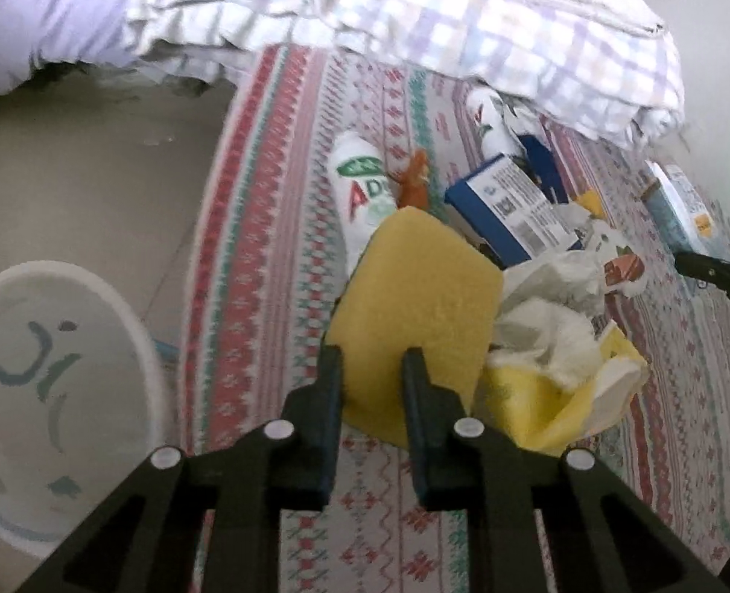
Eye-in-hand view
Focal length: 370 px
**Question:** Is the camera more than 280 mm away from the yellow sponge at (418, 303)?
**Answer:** No.

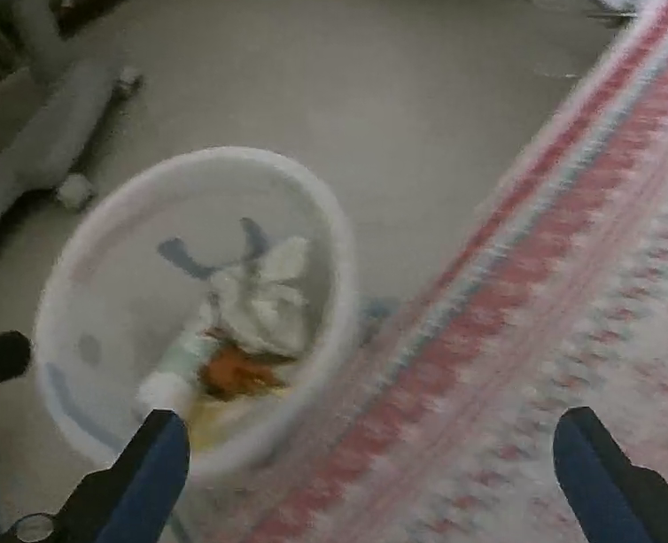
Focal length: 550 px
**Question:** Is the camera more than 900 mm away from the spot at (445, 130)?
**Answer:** No.

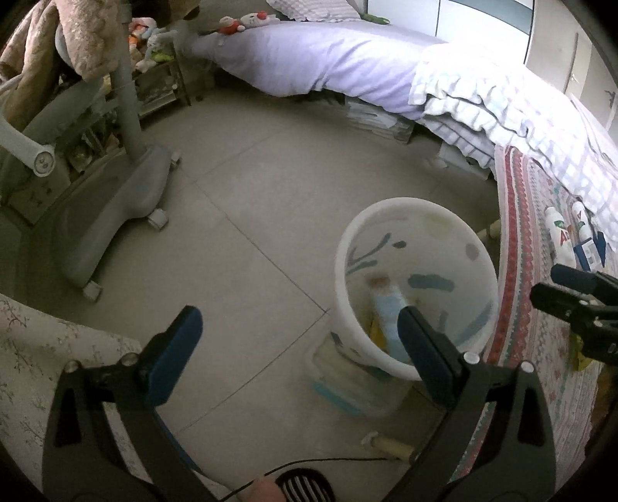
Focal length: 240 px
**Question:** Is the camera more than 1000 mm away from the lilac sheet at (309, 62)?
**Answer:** No.

